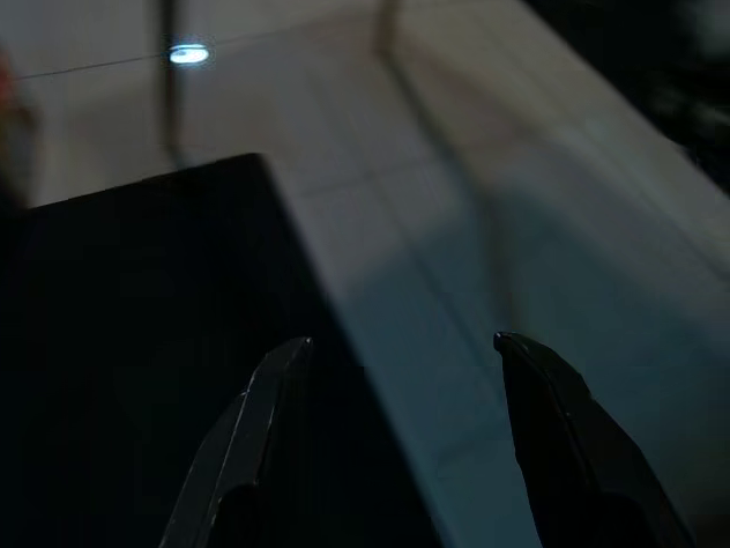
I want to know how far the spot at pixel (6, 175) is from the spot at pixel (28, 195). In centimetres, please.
Roughly 7 centimeters.
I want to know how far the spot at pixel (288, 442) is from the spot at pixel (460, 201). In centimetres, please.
Roughly 90 centimeters.
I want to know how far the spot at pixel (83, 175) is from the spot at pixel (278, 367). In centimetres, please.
Roughly 98 centimeters.
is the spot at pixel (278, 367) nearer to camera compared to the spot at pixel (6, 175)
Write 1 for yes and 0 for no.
1
